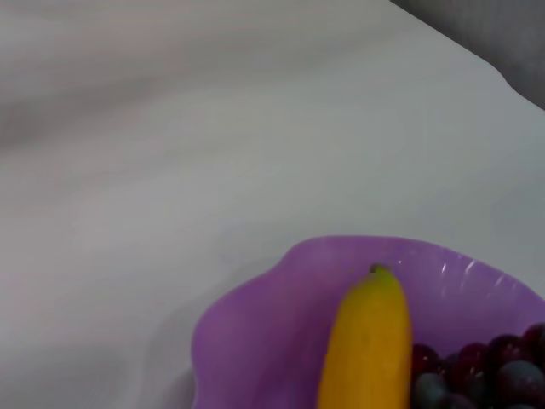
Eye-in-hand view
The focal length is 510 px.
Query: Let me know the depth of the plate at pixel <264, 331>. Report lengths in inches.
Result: 9.8 in
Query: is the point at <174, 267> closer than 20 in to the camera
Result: yes
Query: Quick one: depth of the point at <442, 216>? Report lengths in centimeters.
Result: 39.2 cm
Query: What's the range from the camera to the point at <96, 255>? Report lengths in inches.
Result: 11.9 in
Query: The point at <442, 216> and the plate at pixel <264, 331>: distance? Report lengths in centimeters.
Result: 20.1 cm
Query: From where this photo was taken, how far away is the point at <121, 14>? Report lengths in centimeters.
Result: 51.5 cm
